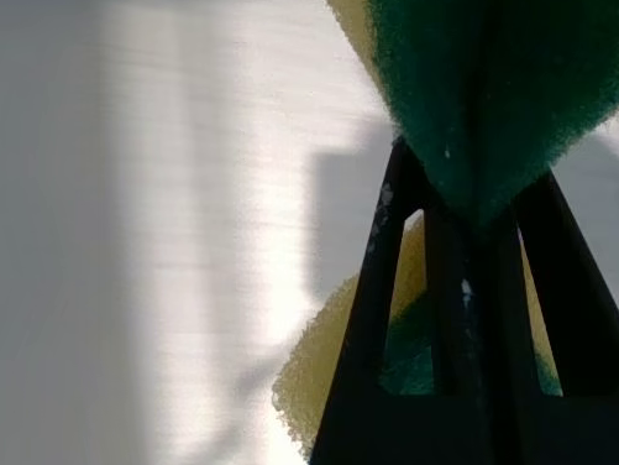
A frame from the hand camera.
**Question:** Give the depth of the spot at [148, 228] relative to the camera. I need it in centimetres. Roughly is fine.
**Answer:** 34 centimeters

**Question:** Can you tell how far the spot at [198, 25] is from the camera, in centimetres? Roughly is fine.
**Answer:** 36 centimeters

**Question:** What's the camera's distance to the spot at [184, 330], in centimetres? Roughly is fine.
**Answer:** 34 centimeters

**Question:** Has the spot at [252, 113] got more than 90 centimeters of space between it and the camera?
**Answer:** no

**Question:** What's the distance to the spot at [260, 213] from the camera position, in centimetres? Roughly is fine.
**Answer:** 35 centimeters

**Question:** Quick one: depth of the spot at [208, 120], in centimetres? Roughly is fine.
**Answer:** 36 centimeters

